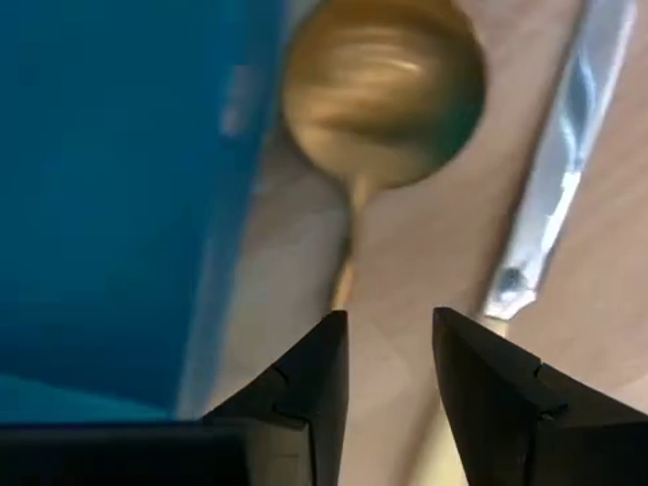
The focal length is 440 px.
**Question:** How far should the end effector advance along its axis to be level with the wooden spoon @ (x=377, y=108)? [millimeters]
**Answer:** about 19 mm

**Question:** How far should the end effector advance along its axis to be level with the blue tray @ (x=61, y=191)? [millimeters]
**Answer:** about 25 mm

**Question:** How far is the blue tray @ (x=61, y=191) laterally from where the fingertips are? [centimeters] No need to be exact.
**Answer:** left by 9 cm

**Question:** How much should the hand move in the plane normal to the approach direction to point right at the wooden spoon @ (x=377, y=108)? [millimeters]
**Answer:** left by 2 mm, up by 51 mm

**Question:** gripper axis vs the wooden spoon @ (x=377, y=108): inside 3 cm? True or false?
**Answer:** false

